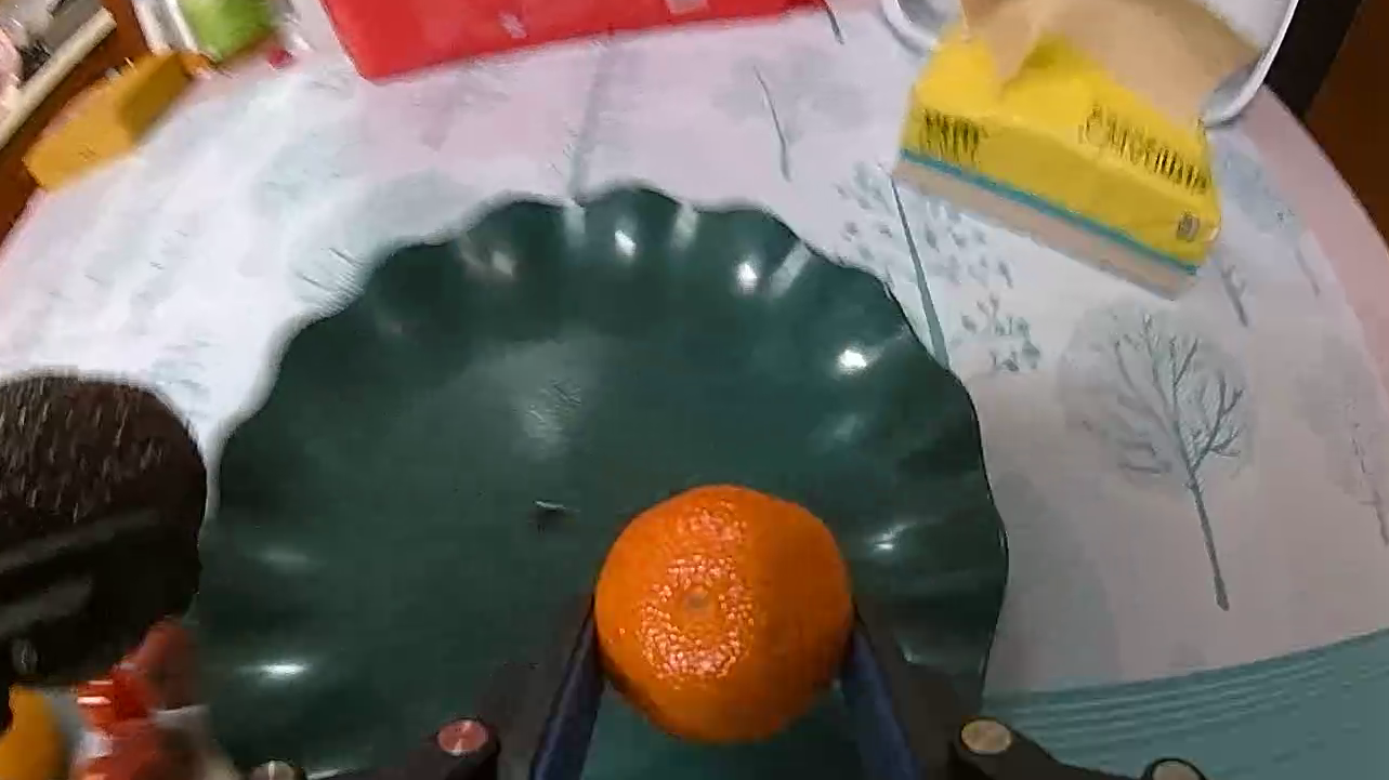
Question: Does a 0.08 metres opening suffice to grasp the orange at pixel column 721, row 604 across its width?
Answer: yes

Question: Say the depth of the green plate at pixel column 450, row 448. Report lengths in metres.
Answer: About 0.198 metres.

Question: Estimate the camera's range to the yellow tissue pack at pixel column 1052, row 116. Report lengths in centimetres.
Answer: I'd estimate 20.6 centimetres.

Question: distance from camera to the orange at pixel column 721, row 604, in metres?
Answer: That's 0.104 metres.

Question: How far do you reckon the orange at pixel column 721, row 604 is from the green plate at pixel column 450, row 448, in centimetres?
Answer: That's roughly 13.0 centimetres.

